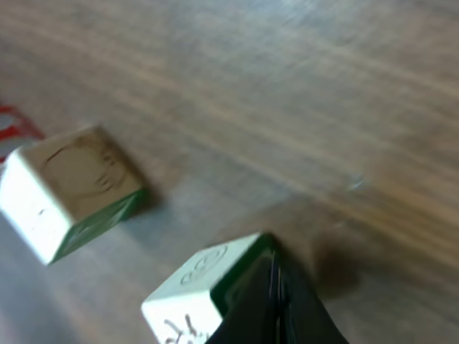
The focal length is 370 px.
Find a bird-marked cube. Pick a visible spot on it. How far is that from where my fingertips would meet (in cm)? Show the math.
Where the fingertips would meet: at (277, 274), depth ≈ 9.5 cm
Bird-marked cube: at (70, 192), depth ≈ 11.5 cm
Ahead = object depth − fingertip depth = 11.5 − 9.5 = 2.0 cm
Right of the fingertips ≈ -6.6 cm
Down from the fingertips ≈ -1.8 cm
Total distance = √(ahead² + right² + down²) = √(2.0² + (-6.6)² + (-1.8)²) = 7.1 cm
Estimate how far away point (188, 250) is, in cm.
13.4
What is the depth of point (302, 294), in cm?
7.1
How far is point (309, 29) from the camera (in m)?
0.089
